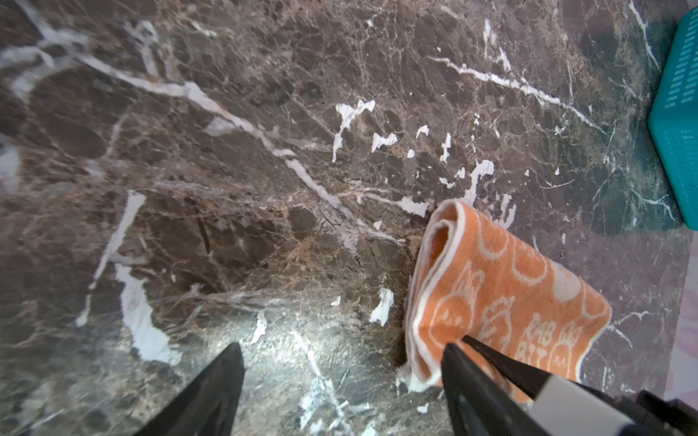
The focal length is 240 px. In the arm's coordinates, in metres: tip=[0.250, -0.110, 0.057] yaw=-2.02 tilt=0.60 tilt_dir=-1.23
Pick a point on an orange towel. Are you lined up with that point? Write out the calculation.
Orange towel: pixel (488, 289)
Spot straight below the gripper: (298, 308)
Offset right in the picture ≈ 0.144 m
Offset up in the picture ≈ -0.006 m (measured in the arm's xy plane; from this camera angle, the point appears above the landing spot)
Picture right, in the arm's axes = (cos(yaw), sin(yaw)) = (cos(-2.02), sin(-2.02)) = (-0.434, -0.901)
Picture up, in the arm's axes = (-sin(yaw), cos(yaw)) = (0.901, -0.434)
Move = offset right * picture right + offset up * picture up = 0.144 * (-0.434, -0.901) + (-0.006) * (0.901, -0.434) = (-0.068, -0.127) m
New position = tip + move = (0.250, -0.110) + (-0.068, -0.127) = (0.182, -0.237) m
Distance to move = sqrt((-0.068)^2 + (-0.127)^2) = 0.144 m
Lined up (within 0.02 m)? 0.144 >= 0.02, so no
